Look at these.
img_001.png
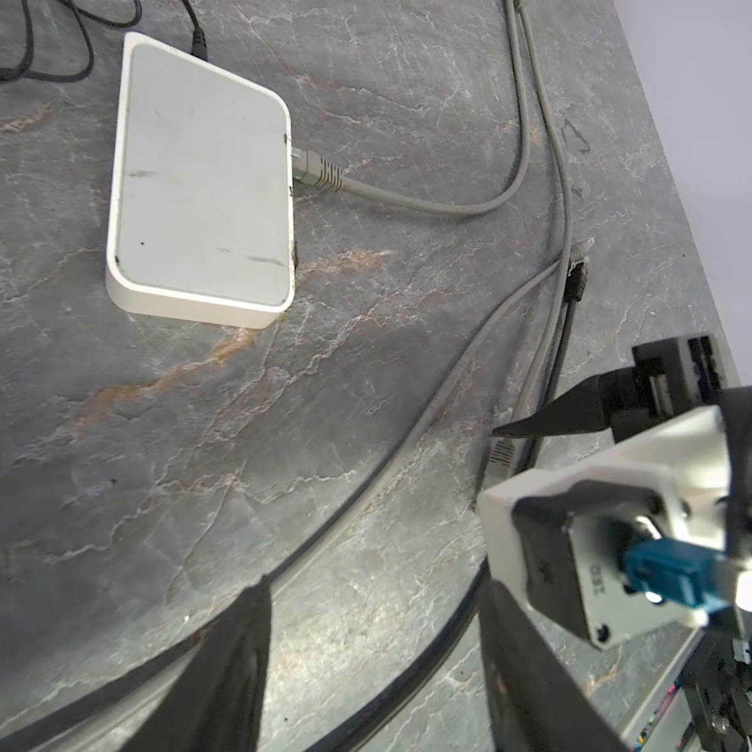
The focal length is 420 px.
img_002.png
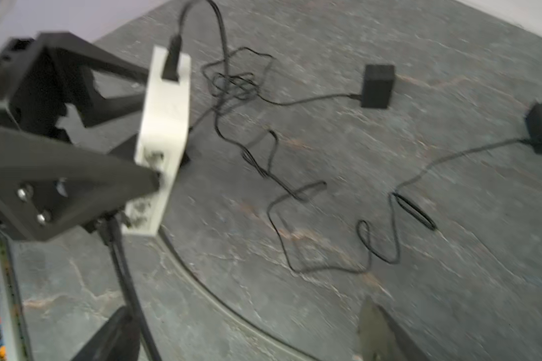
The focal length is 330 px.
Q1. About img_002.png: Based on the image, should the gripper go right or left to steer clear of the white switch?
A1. right

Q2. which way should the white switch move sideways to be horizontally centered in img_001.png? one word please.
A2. right

